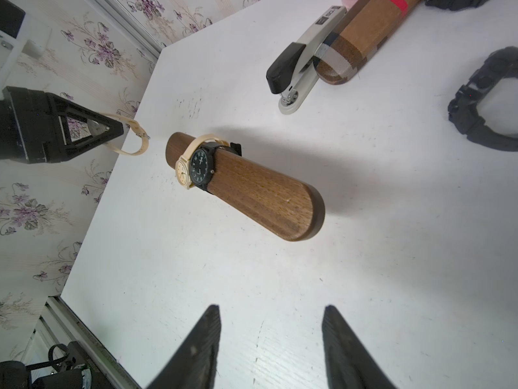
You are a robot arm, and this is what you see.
Straight-line distance from the fingertips of the gripper to the black-dialled watch at (201, 165): at most 80 mm? (Y/N) Answer: N.
With the cream watch at (182, 170) as the destination, does the chunky black watch at (510, 62) travel closer to the camera or farther from the camera? Answer: farther
Should the robot shift its gripper right or left to close the space between the gripper and the chunky black watch at (510, 62)? Answer: right
Please state whether the black-dialled watch at (201, 165) is down or up from the chunky black watch at (510, 62) in the image frame. Answer: down
Please state whether the chunky black watch at (510, 62) is down or up from the cream watch at (182, 170) in the image frame. Answer: up
Answer left or right: which side of the cream watch at (182, 170) is the hand on in the photo? Answer: right
